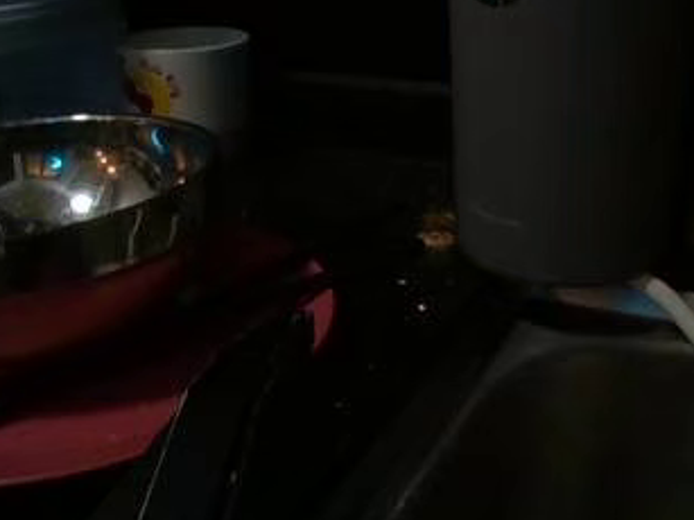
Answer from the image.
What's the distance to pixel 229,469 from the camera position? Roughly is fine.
Roughly 8 centimetres.

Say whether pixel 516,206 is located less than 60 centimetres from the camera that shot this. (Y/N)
Y.

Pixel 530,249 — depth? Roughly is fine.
Roughly 43 centimetres.

